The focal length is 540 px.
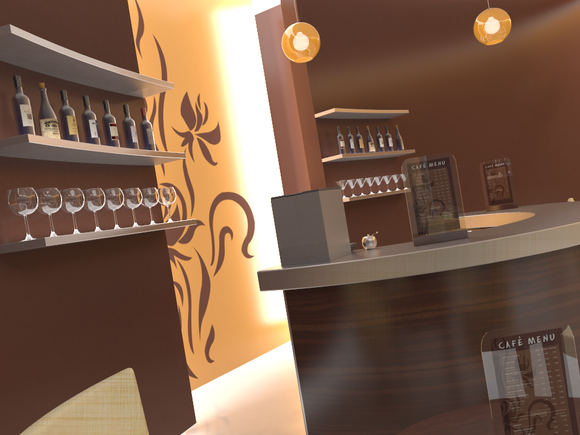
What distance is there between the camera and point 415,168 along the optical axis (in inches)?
99.9

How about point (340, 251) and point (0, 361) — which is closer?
point (0, 361)

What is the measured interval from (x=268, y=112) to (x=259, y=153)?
0.55 m

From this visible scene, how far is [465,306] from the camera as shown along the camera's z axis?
2340 millimetres

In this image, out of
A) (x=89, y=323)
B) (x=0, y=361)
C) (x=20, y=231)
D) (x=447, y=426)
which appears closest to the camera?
(x=447, y=426)

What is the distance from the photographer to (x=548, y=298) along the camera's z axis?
2.41 m

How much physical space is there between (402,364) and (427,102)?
15.8 feet

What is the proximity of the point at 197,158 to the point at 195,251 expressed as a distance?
858 mm

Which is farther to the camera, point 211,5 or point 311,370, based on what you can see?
point 211,5

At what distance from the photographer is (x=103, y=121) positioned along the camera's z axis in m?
2.91

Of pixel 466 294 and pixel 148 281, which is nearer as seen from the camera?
pixel 466 294

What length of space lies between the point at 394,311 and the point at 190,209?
2806 millimetres

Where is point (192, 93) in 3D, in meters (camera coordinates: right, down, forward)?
(-0.92, -1.16, 4.99)

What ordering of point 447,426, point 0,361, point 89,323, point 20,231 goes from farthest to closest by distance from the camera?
point 89,323
point 20,231
point 0,361
point 447,426

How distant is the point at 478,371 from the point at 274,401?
1.97 metres

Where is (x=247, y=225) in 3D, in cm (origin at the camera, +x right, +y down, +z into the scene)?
(-43, 8, 540)

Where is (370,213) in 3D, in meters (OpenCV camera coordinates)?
(0.87, -0.04, 5.77)

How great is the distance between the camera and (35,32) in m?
2.67

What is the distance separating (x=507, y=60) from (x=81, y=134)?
20.2ft

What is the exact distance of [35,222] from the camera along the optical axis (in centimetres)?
246

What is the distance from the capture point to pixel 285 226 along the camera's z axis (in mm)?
2592

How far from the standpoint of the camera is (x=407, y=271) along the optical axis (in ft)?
7.54

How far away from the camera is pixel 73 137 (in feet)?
8.53
